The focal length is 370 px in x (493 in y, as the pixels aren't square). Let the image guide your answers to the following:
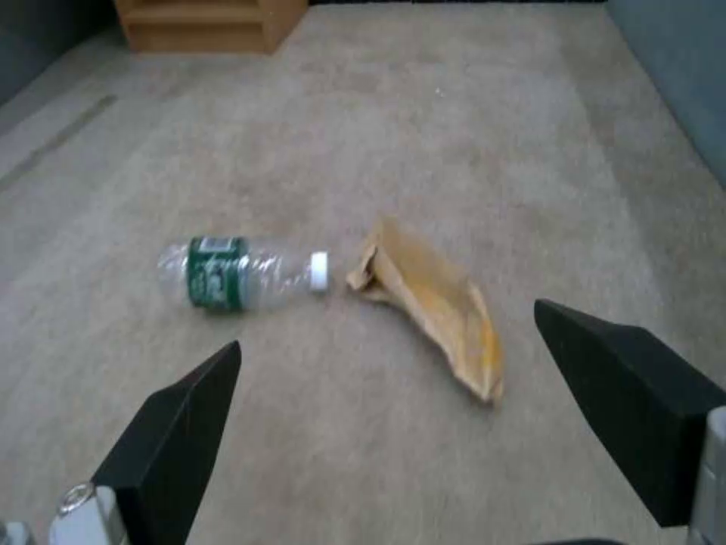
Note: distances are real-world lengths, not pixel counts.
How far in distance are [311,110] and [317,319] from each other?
1.291ft

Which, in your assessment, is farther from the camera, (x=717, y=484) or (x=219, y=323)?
(x=219, y=323)

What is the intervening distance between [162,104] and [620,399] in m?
0.845

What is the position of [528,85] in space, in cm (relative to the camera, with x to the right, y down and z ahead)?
(31.5, -25.9, 70.1)

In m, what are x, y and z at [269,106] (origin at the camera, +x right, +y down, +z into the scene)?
(-0.177, -0.233, 0.713)

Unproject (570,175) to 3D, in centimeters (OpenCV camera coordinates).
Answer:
(29.6, -9.9, 52.4)

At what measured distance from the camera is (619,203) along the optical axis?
0.482m

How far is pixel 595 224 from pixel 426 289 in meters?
0.261

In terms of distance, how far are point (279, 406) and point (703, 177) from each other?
596 mm

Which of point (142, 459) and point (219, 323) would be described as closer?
point (142, 459)

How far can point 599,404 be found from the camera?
0.098m

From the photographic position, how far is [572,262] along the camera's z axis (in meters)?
0.426

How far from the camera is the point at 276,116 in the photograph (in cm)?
68.5

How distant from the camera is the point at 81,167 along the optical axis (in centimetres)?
61.6

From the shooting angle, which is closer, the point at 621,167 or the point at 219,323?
the point at 219,323

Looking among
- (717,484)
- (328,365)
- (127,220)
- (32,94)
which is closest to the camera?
(717,484)

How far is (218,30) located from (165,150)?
1.220 ft

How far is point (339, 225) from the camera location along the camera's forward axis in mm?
488

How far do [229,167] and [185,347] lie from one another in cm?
27.3

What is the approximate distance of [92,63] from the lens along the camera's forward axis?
2.965 ft

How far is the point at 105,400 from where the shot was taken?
35.4 centimetres

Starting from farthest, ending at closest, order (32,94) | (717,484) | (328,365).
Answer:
(32,94), (328,365), (717,484)

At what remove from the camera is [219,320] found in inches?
15.90
